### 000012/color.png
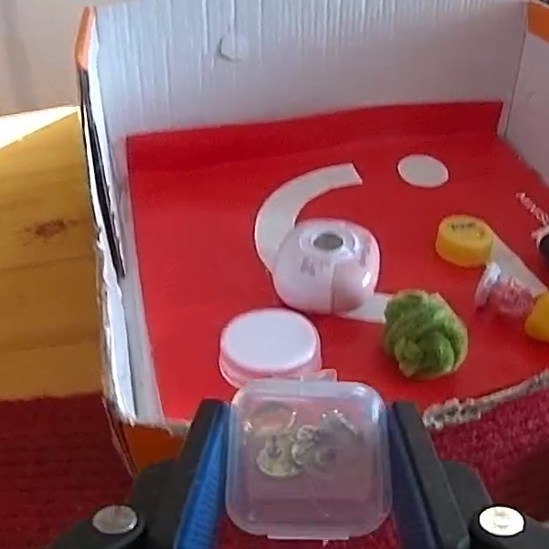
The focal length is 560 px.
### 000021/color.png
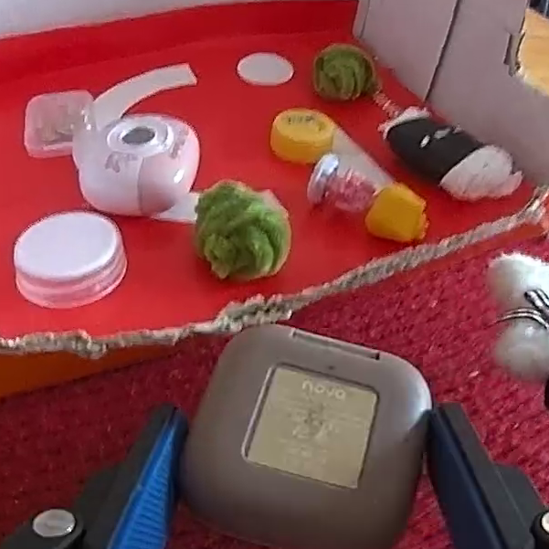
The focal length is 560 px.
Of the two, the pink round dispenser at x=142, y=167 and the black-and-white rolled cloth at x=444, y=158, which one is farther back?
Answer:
The black-and-white rolled cloth.
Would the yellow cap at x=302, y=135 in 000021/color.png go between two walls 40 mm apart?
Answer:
Yes.
